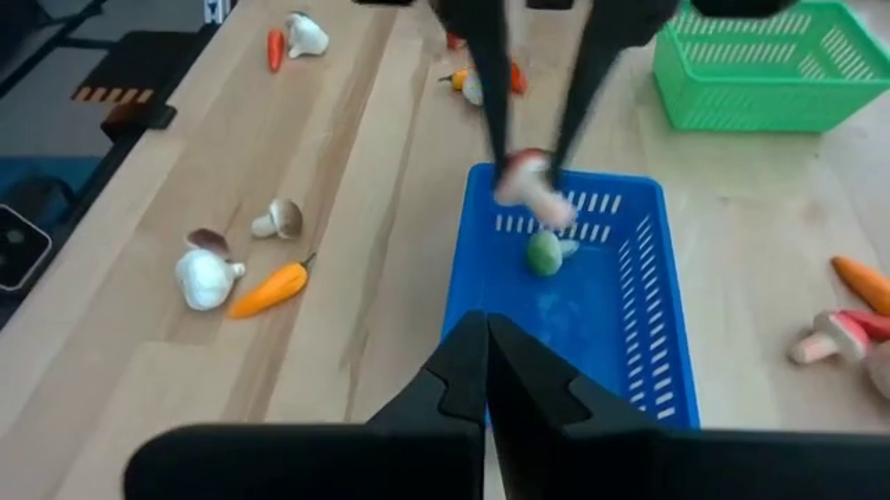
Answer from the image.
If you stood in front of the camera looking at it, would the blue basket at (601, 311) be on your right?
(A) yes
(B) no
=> (B)
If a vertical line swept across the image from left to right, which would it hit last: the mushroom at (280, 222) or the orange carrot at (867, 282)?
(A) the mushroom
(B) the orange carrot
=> (B)
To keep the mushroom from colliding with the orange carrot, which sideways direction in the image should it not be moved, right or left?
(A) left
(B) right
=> (B)
